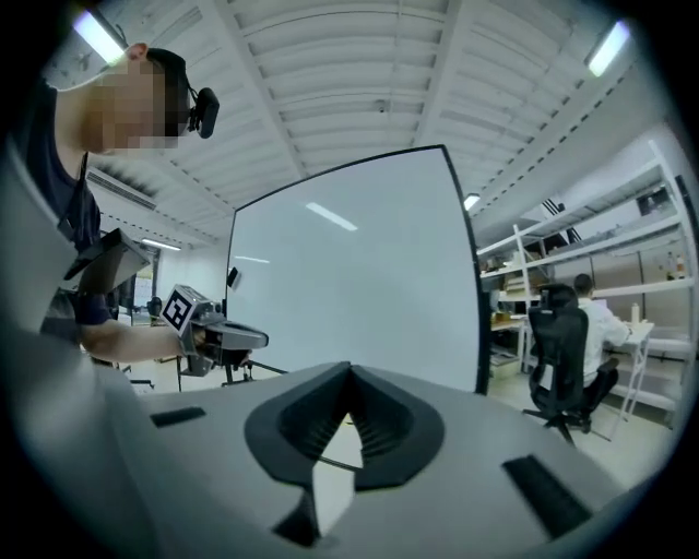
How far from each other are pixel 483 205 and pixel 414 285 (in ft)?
11.402

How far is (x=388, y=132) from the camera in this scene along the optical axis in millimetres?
1458

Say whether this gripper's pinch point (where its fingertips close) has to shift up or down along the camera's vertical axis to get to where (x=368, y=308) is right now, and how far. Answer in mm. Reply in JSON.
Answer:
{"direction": "down", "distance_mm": 49}

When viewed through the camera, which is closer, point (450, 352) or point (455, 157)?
point (450, 352)

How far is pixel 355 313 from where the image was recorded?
1.805 ft

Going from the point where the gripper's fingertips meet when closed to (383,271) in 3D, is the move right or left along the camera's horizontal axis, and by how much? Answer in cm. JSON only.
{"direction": "right", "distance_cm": 12.2}

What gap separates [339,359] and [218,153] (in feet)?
8.734

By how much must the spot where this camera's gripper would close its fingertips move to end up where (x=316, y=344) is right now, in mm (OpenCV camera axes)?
(-116, 200, 486)

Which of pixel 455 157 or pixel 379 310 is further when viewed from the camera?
pixel 455 157

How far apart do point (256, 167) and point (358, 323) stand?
254.3 cm

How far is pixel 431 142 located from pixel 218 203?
3.579 metres

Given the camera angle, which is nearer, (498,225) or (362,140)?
(362,140)

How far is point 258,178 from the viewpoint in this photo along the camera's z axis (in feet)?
6.914

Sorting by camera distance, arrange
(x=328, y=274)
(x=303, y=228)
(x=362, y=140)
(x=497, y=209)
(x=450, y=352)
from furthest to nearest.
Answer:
(x=497, y=209)
(x=362, y=140)
(x=303, y=228)
(x=328, y=274)
(x=450, y=352)

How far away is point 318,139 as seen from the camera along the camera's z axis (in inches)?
60.83

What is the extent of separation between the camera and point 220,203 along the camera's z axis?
2.518 m

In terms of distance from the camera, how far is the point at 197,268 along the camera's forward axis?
164.64 inches

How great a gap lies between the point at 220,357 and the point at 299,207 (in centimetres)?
65.1

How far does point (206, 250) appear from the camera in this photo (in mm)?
4146

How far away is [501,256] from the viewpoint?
2.344 metres

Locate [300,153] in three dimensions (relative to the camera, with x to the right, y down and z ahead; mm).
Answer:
(-598, -1553, 1733)

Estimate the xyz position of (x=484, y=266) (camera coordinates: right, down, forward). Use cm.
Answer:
(253.3, -20.0, 257.5)

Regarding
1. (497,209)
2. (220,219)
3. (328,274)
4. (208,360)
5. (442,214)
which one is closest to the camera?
(208,360)

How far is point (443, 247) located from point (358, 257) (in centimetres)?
28.1

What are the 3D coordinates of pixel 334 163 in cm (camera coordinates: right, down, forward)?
(-18.8, -153.1, 194.4)

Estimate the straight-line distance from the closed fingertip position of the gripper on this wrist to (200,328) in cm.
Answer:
27.6

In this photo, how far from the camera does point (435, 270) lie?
0.472 meters
